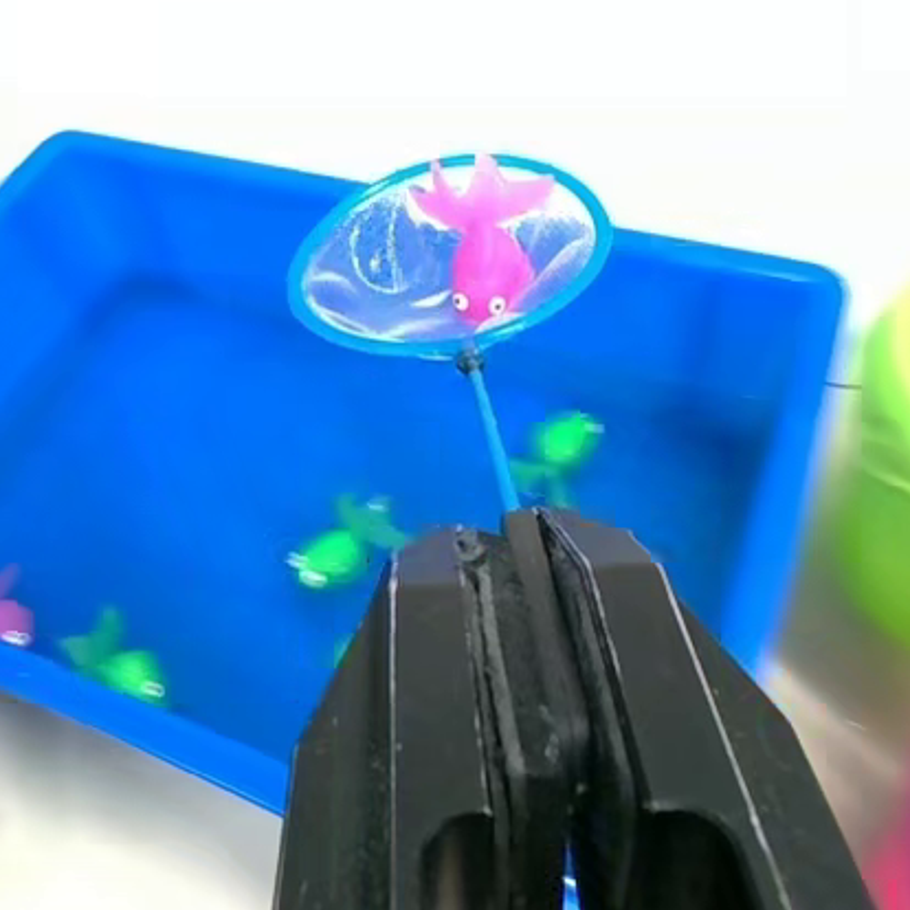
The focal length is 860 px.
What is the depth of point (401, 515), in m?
0.289
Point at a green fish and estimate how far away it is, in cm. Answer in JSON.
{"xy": [335, 559], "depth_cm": 27.4}
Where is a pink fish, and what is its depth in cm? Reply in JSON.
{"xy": [491, 262], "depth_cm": 20.1}
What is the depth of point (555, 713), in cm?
6.4
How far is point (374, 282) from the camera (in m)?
0.204
